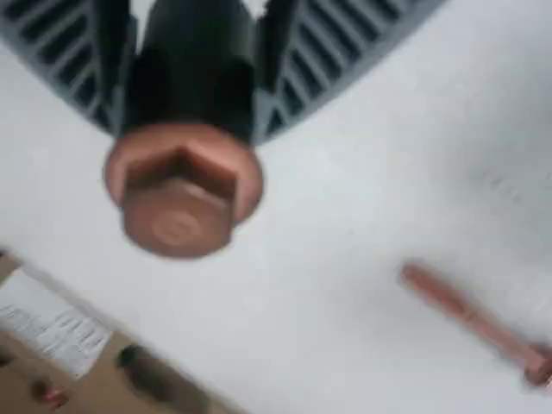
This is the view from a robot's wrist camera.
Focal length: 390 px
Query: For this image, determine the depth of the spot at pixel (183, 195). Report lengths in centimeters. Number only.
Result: 6.2
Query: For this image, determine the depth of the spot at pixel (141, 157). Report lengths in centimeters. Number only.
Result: 6.6
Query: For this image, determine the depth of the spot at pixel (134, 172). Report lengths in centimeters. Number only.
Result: 6.7
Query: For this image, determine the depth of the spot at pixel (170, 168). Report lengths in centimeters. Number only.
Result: 6.6
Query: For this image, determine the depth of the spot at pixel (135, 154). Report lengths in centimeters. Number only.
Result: 6.6
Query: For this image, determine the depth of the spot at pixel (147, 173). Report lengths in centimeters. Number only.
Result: 6.6
